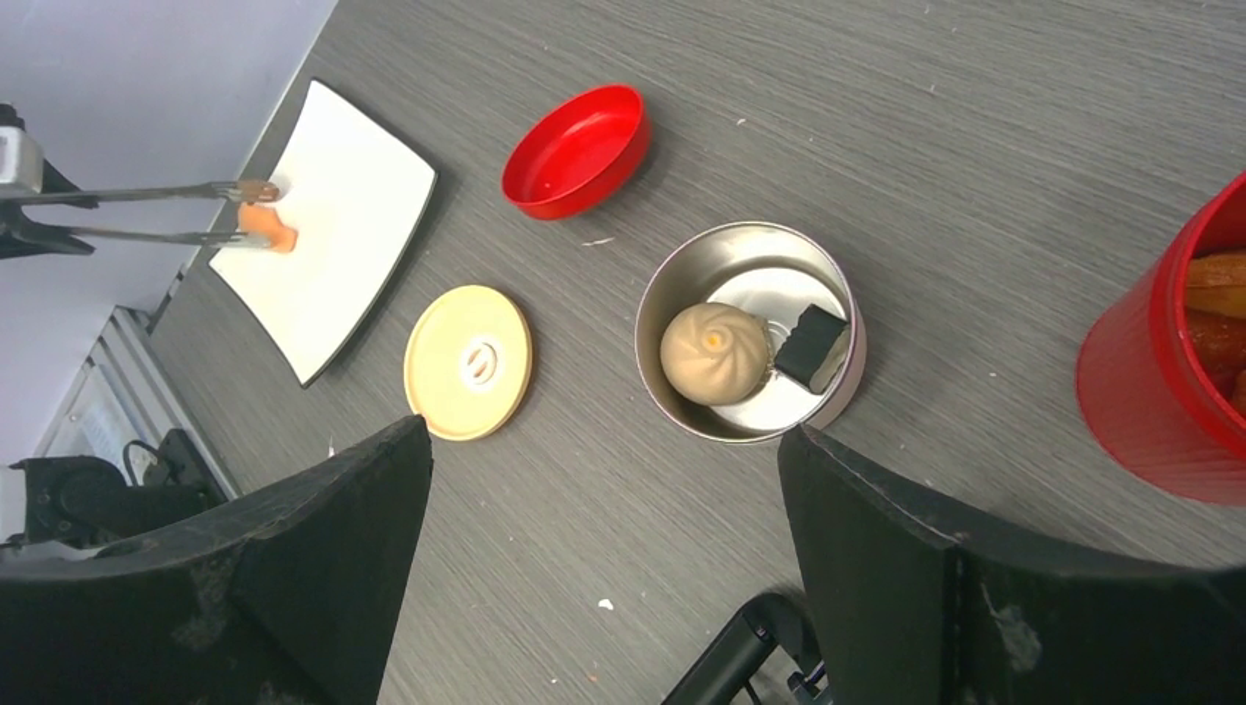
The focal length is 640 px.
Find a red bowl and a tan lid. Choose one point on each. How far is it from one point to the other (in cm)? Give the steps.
Red bowl: pixel (578, 157), depth ≈ 46.0 cm
Tan lid: pixel (469, 345), depth ≈ 47.2 cm
Offset across the image ≈ 15.8 cm
Depth offset = 47.2 - 46.0 = 1.2 cm
Straight-line distance = sqrt(offset across the image^2 + depth offset^2) = sqrt(15.8^2 + 1.2^2) = 15.8 cm
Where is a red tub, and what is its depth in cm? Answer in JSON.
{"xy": [1165, 425], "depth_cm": 20.9}
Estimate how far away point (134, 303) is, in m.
0.752
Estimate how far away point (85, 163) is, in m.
0.636
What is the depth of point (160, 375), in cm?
67.5
